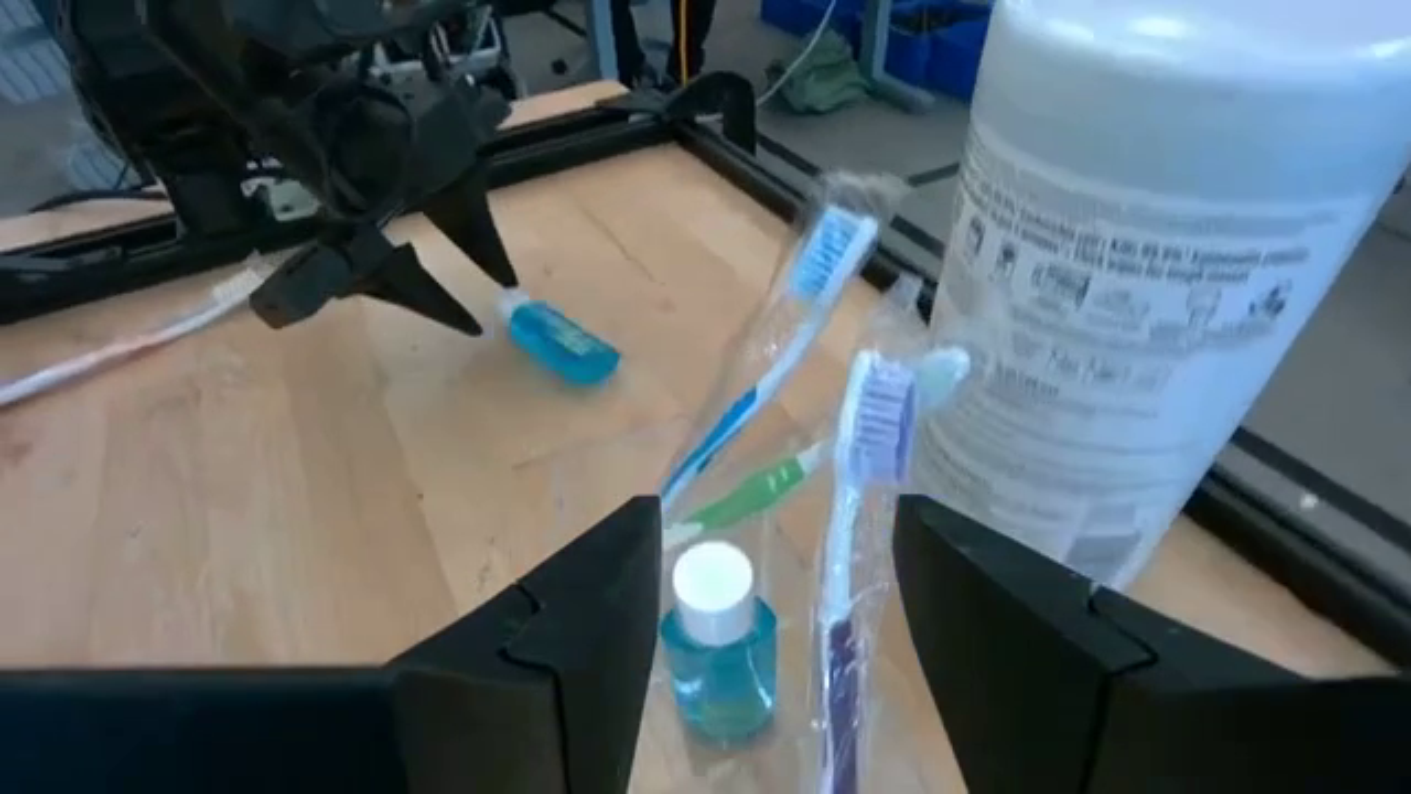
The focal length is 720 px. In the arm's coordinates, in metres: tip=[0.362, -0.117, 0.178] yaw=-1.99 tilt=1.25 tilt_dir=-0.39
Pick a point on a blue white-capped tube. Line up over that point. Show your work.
Blue white-capped tube: at (717, 642)
Spot straight below the gripper: below the picture
Gap right in the picture ≈ -0.016 m
Gap up in the picture ≈ 0.040 m
Picture right, in the arm's axes = (cos(yaw), sin(yaw)) = (cos(-1.99), sin(-1.99)) = (-0.407, -0.913)
Picture up, in the arm's axes = (-sin(yaw), cos(yaw)) = (0.913, -0.407)
Move = gap right × picture right + gap up × picture up = -0.016 × (-0.407, -0.913) + 0.040 × (0.913, -0.407) = (0.043, -0.002) m
New position = tip + move = (0.362, -0.117) + (0.043, -0.002) = (0.405, -0.119) m
Distance to move = √(0.043² + (-0.002)²) = 0.043 m
Lined up before moving (within 0.02 m)? 0.043 ≥ 0.02, so no
